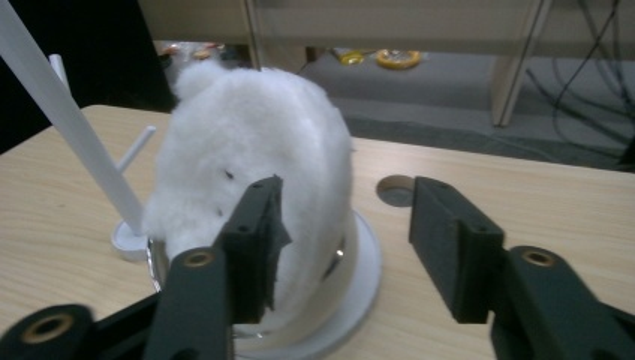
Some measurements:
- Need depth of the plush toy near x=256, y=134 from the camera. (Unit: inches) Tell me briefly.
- From the lens, the plush toy near x=256, y=134 is about 6.3 inches away.
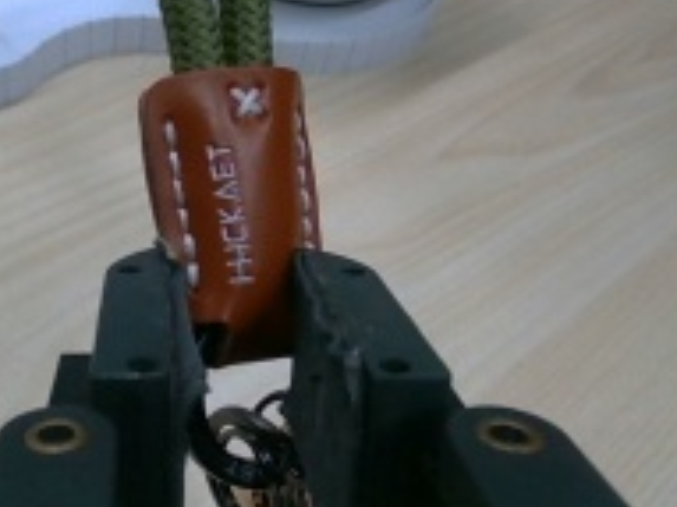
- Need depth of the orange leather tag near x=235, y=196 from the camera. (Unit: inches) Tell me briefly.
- From the lens, the orange leather tag near x=235, y=196 is about 3.5 inches away.
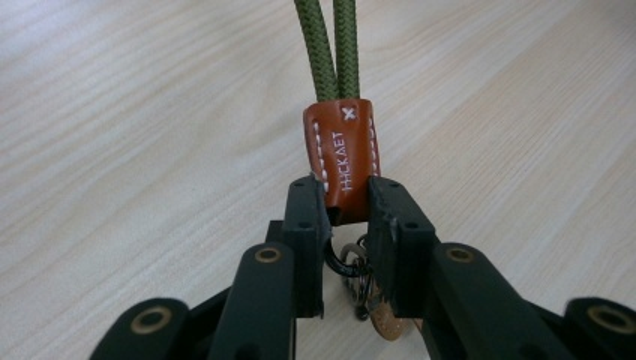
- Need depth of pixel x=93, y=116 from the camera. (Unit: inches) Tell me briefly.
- From the lens, pixel x=93, y=116 is about 6.1 inches away.
